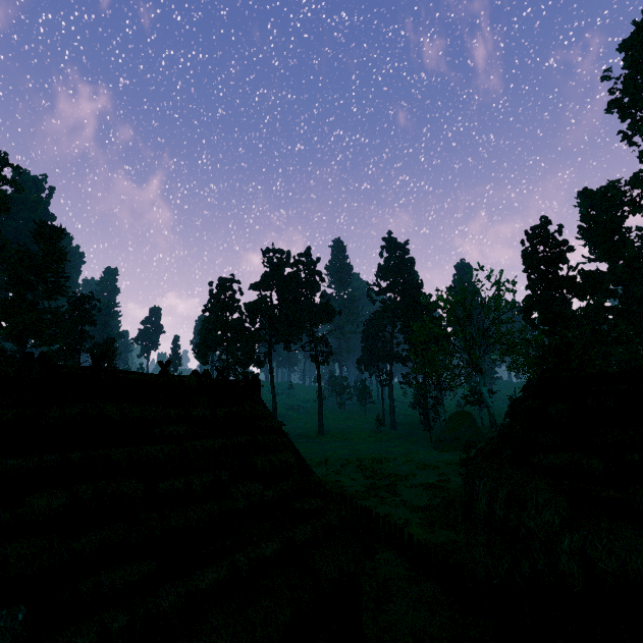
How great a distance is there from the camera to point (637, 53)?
1836 inches

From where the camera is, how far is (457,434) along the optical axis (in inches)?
1658

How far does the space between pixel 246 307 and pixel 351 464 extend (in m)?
32.2

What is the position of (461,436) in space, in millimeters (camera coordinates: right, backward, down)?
(17991, -41809, 14825)

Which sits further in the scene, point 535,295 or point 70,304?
point 70,304

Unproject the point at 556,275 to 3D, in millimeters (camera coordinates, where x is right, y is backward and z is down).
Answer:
(26199, -36115, -5084)

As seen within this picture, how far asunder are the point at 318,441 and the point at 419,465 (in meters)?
24.9

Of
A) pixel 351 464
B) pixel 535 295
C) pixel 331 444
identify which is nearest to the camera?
pixel 351 464

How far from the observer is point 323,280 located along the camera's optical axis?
65.5 metres

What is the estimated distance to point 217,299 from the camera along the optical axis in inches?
2285

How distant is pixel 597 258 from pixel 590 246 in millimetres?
5988

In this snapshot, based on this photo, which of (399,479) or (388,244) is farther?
(388,244)

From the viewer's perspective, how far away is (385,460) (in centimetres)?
3549

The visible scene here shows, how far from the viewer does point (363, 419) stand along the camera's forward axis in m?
75.5

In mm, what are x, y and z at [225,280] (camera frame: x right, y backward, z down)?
(-17783, -60833, -7566)

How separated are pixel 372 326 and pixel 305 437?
93.4 ft

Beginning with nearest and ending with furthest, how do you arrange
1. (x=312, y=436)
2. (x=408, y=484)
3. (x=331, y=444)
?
(x=408, y=484), (x=331, y=444), (x=312, y=436)

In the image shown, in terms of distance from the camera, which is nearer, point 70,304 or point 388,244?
point 70,304

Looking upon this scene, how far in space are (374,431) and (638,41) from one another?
236ft

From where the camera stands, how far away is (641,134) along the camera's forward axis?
36622mm

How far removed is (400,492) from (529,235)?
34480mm

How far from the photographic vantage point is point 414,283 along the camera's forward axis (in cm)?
6629

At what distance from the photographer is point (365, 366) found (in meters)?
71.6
